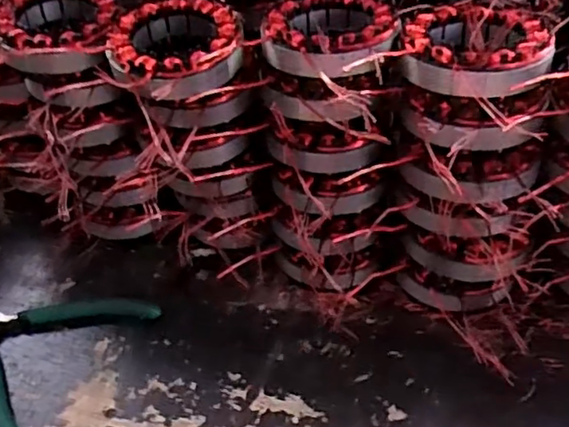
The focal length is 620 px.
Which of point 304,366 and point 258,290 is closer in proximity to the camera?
point 304,366

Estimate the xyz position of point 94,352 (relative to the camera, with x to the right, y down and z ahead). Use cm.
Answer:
(-13.6, 9.9, 43.7)

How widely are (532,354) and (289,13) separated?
10.97 inches

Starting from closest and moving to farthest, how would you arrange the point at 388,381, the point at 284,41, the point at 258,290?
the point at 284,41 < the point at 388,381 < the point at 258,290

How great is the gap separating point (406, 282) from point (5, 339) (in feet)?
0.96

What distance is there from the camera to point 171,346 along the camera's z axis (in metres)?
0.44

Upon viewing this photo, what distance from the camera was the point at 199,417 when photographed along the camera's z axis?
397 millimetres

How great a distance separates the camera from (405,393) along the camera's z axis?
0.40 meters

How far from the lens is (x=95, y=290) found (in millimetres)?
482

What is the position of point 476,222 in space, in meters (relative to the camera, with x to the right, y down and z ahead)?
(0.119, 0.006, 0.390)

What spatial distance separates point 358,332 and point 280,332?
0.179ft

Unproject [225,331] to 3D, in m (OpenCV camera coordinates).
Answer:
(-0.042, 0.085, 0.445)

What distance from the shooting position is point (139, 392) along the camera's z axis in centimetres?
41.2

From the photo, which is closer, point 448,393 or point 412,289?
point 448,393

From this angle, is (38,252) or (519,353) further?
(38,252)

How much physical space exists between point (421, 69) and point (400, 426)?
21.8 centimetres

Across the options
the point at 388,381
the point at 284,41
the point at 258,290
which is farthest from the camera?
the point at 258,290

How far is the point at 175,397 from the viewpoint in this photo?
1.334 ft

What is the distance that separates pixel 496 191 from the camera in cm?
35.7

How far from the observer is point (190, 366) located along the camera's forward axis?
1.397 ft

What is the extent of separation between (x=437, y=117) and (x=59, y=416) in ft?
1.00

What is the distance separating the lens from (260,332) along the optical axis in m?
0.44

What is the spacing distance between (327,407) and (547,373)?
0.473 feet
